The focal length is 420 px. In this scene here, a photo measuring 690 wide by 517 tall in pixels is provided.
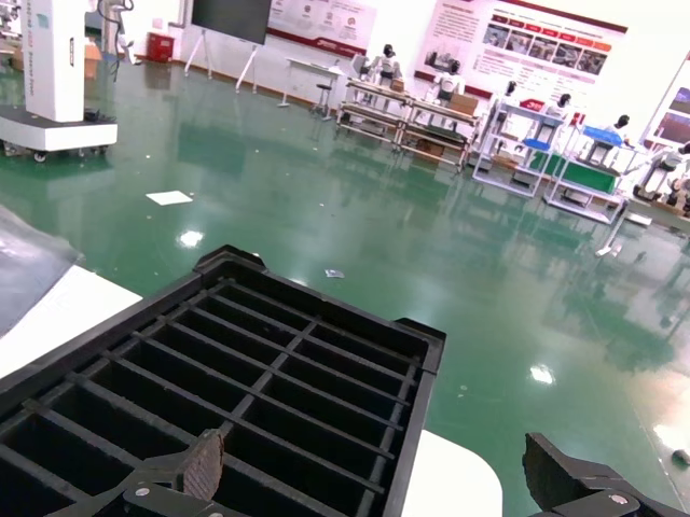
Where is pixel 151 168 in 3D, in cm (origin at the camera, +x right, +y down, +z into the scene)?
(-147.7, -70.1, 317.1)

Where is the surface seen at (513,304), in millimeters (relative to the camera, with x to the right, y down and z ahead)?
(1108, 286, 2809)

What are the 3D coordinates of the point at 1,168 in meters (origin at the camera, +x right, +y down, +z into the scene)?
(-2.120, -0.570, 2.562)

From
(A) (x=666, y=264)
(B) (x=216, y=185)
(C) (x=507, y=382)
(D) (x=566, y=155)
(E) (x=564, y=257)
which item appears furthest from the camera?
(D) (x=566, y=155)

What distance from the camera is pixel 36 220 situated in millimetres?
2161

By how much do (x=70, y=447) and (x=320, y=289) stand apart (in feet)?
6.462

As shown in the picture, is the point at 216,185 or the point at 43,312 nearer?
the point at 43,312

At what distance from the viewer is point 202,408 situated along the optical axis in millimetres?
389

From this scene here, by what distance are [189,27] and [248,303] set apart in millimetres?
7714

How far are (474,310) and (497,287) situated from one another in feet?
1.638

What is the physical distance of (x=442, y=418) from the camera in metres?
1.709

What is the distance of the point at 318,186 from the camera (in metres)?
3.829

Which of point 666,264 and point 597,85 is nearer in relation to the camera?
point 666,264

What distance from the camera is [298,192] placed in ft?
11.692

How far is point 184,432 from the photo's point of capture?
0.361 m

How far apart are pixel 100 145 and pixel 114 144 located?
372mm

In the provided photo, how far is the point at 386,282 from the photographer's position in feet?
8.490

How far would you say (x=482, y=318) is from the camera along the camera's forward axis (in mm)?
2523

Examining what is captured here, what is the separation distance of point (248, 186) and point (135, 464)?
3.193 m

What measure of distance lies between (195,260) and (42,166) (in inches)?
56.48

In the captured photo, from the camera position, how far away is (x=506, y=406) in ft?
6.163

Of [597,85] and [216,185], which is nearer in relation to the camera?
[216,185]

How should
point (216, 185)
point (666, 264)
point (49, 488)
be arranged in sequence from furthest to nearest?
point (666, 264) > point (216, 185) > point (49, 488)
